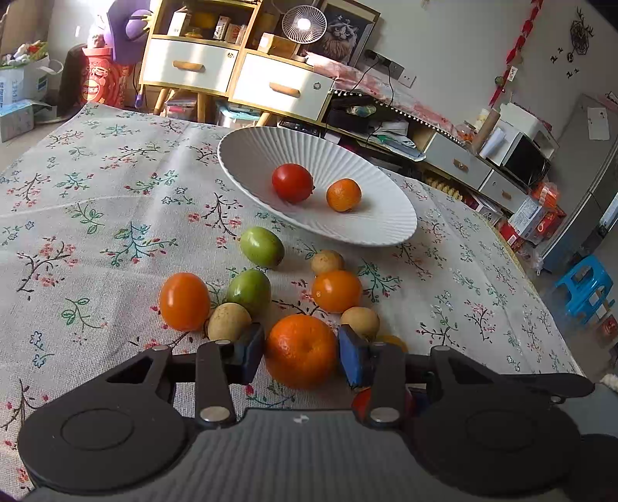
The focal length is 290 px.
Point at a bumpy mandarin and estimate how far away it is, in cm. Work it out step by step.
Location: (301, 350)
Endpoints: (301, 314), (301, 389)
Apparent span = 389 - 314 = 75 px
True span ≈ 3.6 cm
Depth = focal length * true span / apparent span = 290 * 3.6 / 75 = 13.9 cm
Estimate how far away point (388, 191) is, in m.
0.32
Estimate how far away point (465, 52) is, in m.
1.05
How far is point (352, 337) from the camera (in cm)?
12.1
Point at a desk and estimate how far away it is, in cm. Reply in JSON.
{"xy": [96, 216], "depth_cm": 18.4}
